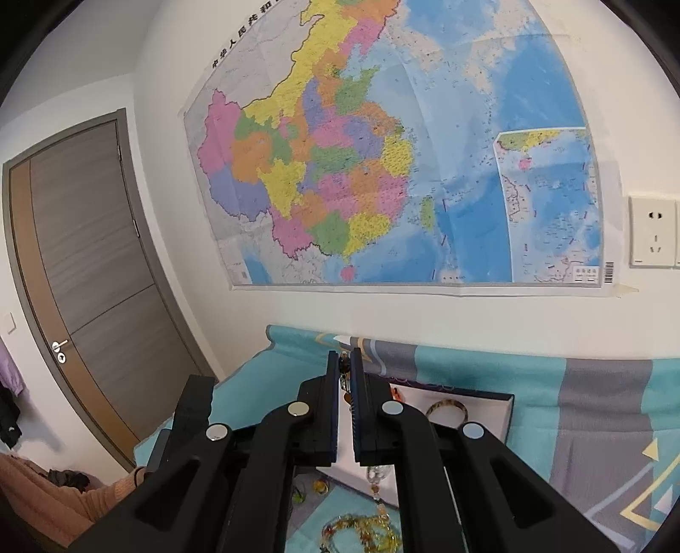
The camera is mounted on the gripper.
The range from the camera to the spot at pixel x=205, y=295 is 1.043 m.
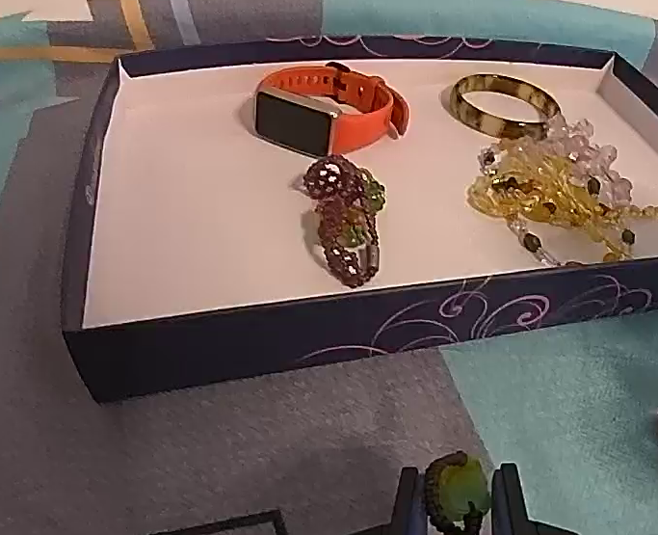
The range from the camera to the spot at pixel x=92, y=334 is 0.150 m.
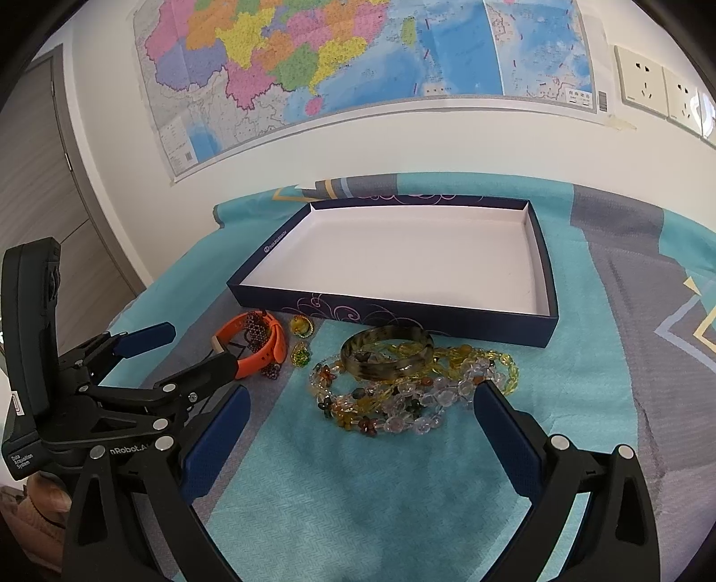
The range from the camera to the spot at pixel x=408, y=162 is 0.354 m.
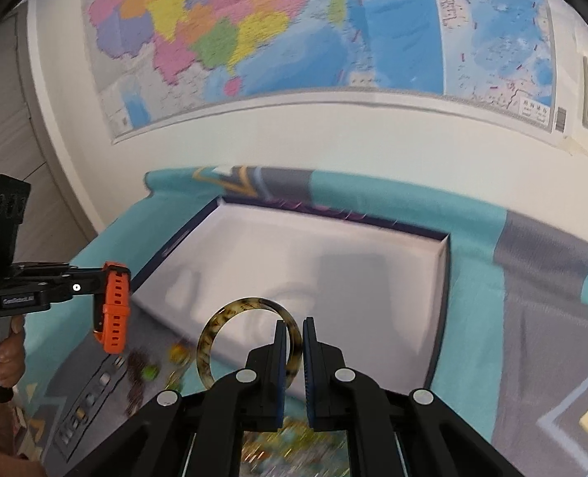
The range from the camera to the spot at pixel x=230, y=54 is 0.280 m.
